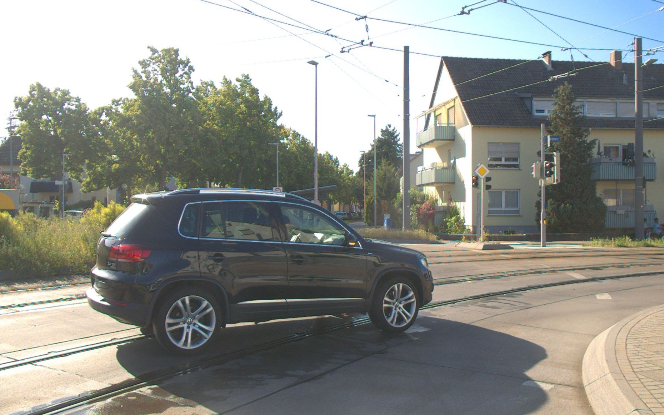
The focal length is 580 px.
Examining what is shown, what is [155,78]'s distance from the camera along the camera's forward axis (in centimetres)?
4491

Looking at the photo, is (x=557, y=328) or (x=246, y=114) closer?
(x=557, y=328)

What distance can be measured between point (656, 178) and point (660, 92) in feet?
21.7

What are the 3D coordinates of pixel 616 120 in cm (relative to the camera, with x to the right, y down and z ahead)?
(1804, -527, 3645)

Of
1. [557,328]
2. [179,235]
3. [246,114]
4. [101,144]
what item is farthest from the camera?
[246,114]

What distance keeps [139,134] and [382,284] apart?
38198 millimetres

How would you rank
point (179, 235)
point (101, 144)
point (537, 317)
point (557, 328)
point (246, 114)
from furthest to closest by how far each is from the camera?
point (246, 114)
point (101, 144)
point (537, 317)
point (557, 328)
point (179, 235)

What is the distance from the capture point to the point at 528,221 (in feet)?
118

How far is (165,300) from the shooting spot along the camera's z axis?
18.8 feet

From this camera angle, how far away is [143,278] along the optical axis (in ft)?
18.7

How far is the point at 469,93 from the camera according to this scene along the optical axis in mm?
37510

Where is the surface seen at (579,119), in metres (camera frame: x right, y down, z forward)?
(13.81, -4.70, 32.04)

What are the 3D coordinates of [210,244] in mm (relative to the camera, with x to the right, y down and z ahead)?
(-1260, 364, 5999)

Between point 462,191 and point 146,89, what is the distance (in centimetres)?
2505

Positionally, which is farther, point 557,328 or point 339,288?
point 557,328

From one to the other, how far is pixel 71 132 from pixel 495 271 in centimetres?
3989

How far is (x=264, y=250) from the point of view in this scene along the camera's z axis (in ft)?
21.0

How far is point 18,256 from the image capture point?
39.2 feet

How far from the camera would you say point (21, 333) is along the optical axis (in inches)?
272

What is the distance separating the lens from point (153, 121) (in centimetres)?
4179

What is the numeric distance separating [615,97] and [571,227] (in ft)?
35.3

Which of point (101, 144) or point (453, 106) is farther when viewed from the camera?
point (101, 144)

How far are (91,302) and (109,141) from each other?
46.5 metres
